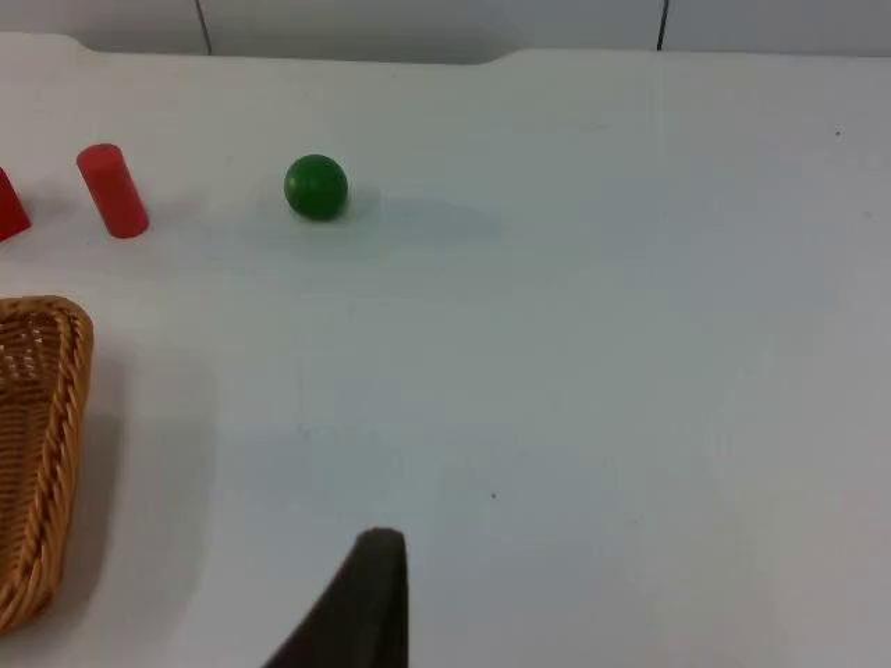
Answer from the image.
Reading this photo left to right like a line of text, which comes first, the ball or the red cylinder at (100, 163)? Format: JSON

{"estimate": "the red cylinder"}

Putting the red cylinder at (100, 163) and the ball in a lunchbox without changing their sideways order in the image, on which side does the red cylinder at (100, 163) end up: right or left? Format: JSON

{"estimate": "left"}

